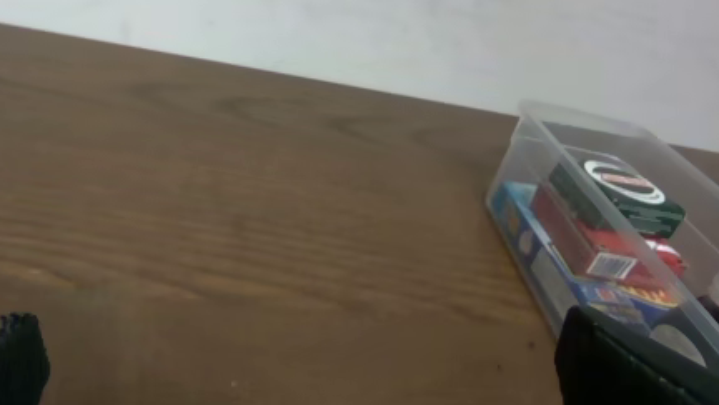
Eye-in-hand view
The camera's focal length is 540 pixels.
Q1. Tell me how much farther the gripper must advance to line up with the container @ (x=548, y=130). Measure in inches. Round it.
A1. 12 inches

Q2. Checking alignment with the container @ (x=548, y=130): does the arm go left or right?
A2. Right

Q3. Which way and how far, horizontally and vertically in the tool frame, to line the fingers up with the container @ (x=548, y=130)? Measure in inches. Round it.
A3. Right by 8 inches, down by 4 inches

